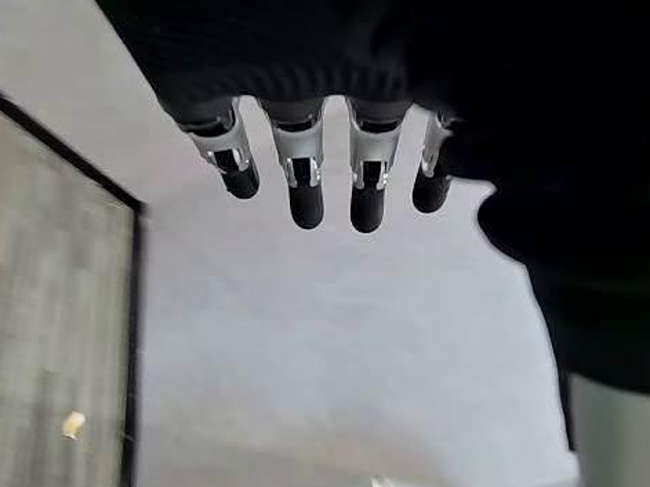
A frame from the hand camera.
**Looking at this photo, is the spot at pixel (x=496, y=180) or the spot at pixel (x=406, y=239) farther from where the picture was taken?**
the spot at pixel (x=406, y=239)

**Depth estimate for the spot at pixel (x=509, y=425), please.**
71.9 centimeters

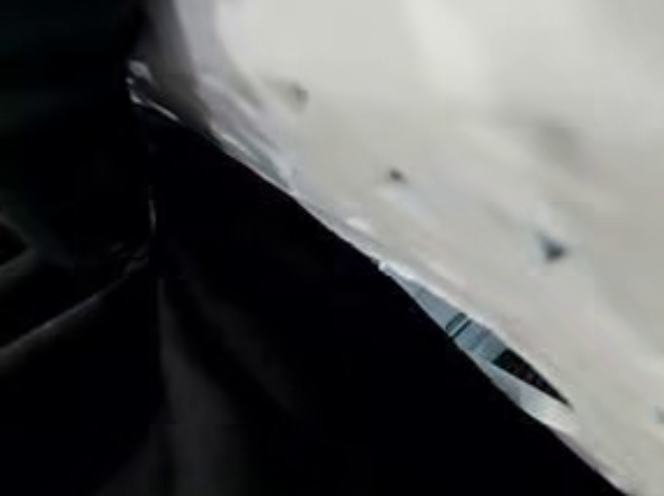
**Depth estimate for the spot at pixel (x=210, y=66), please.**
7.2 centimeters

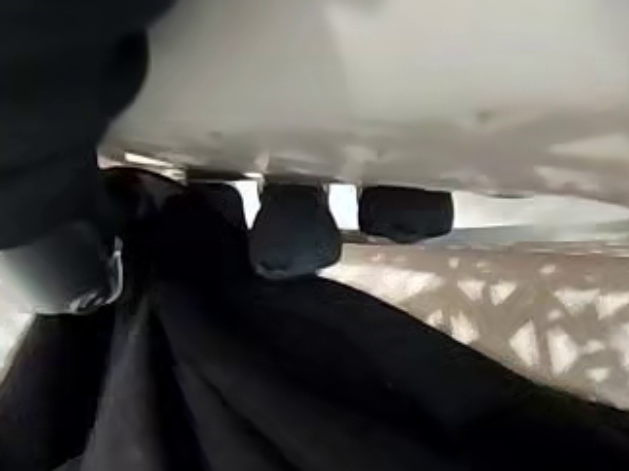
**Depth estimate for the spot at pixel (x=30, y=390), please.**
12.1 centimeters

